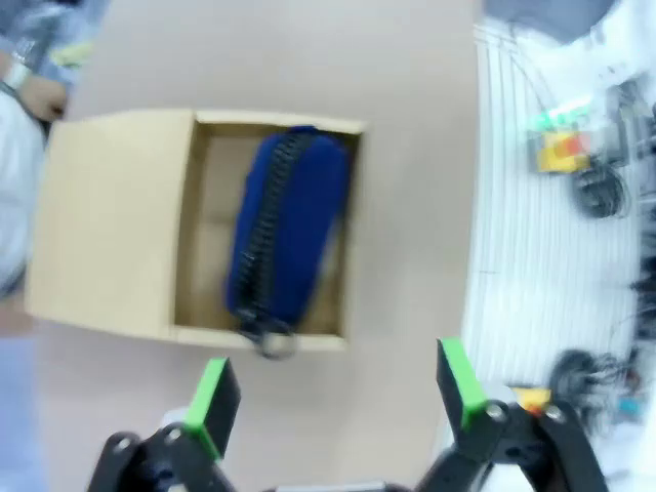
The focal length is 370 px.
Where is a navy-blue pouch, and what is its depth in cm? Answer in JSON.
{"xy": [297, 181], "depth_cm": 36.0}
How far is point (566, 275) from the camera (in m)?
0.670
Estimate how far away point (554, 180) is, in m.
0.665
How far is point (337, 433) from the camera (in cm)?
45.6
